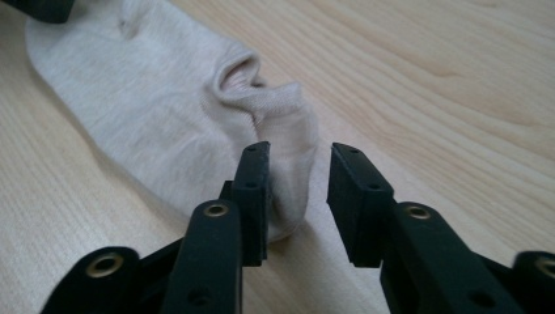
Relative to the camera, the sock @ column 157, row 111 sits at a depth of 0.127 metres.
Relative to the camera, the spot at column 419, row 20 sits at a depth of 0.203 metres.
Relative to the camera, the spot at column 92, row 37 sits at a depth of 0.154 metres.
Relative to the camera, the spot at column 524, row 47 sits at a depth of 0.195 metres.
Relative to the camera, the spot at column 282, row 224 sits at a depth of 0.101 metres.
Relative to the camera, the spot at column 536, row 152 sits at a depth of 0.150 metres.
